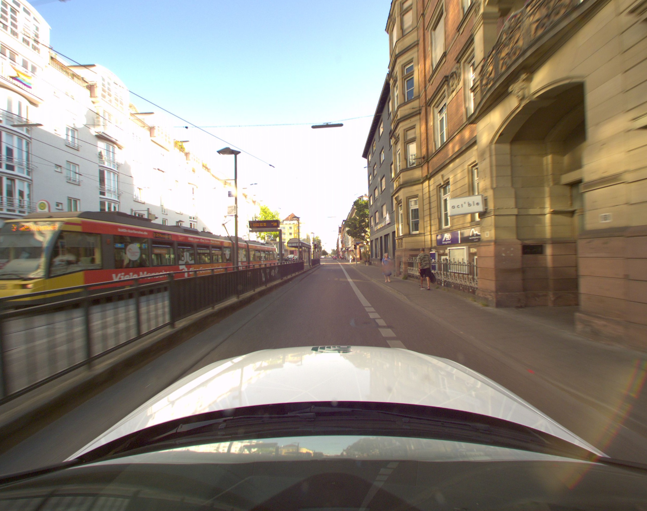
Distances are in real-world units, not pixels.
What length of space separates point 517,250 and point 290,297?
24.3 feet

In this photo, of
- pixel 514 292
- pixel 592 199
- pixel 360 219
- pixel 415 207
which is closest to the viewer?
pixel 592 199

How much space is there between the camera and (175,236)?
1251 centimetres

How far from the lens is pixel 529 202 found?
6851 millimetres

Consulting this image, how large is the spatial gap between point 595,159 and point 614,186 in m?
0.60

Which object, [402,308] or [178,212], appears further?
[178,212]

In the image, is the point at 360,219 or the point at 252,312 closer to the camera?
the point at 252,312

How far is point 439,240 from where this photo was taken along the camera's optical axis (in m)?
12.0

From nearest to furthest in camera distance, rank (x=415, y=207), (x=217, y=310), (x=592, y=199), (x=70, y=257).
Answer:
1. (x=592, y=199)
2. (x=217, y=310)
3. (x=70, y=257)
4. (x=415, y=207)

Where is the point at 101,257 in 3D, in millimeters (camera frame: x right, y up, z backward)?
(-8139, -130, -8708)

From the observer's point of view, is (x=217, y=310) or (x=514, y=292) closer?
(x=217, y=310)

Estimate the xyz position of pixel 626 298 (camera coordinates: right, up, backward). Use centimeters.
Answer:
(458, -68, -371)

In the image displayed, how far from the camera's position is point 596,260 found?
4.13 m

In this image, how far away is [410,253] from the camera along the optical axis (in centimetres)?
1420

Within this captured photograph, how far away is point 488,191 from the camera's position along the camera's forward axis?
697 cm

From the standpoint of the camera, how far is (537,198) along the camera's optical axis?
22.5 feet

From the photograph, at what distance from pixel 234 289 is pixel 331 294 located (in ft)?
14.1

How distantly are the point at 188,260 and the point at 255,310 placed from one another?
861 centimetres

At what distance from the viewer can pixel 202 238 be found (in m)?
15.2

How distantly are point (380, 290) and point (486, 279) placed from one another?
4.62m

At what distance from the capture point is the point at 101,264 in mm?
8718

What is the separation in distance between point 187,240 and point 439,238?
1347cm

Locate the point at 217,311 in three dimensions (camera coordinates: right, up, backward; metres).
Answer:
(-2.58, -1.32, -5.63)
